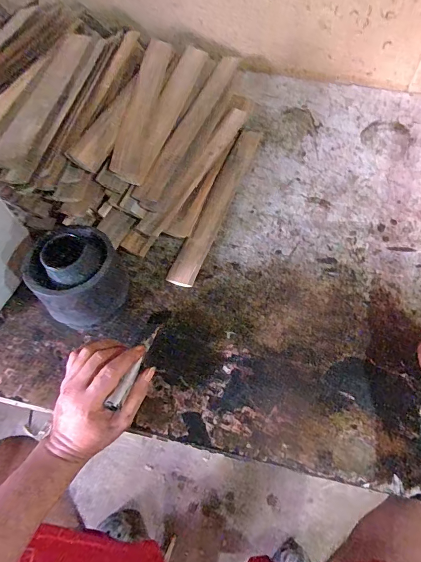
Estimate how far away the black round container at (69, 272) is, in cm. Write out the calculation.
Edges: (45, 235), (112, 317)
Physical span ≈ 13.6 cm
Span in pixels = √((112 - 45)² + (317 - 235)²) = 106 px
Focal length ≈ 350 px
Depth = focal length · physical span / span in pixels = 350 · 13.6 / 106 = 44.9 cm
